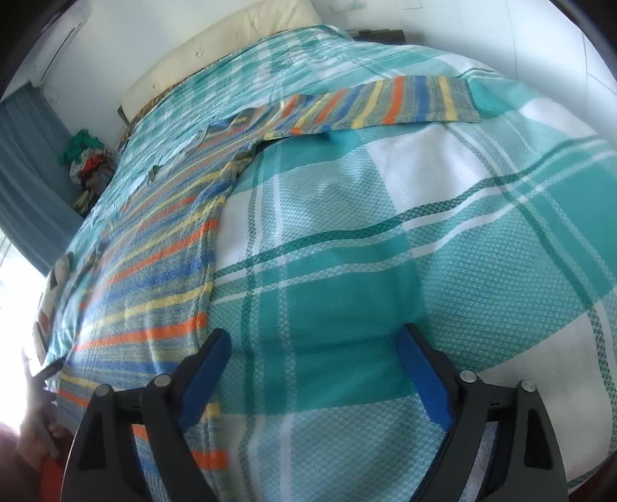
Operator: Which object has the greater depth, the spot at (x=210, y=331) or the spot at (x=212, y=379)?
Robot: Farther: the spot at (x=210, y=331)
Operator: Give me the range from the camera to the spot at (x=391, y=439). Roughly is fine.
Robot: Depth: 7 centimeters.
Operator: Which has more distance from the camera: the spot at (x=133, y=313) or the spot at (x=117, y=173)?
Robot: The spot at (x=117, y=173) is further.
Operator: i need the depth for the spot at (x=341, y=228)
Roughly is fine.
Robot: I'd estimate 13 centimeters.
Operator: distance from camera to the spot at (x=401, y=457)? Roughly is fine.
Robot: I'd say 6 centimeters.
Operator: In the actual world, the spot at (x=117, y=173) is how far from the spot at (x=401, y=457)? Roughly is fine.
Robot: My estimate is 184 centimeters.
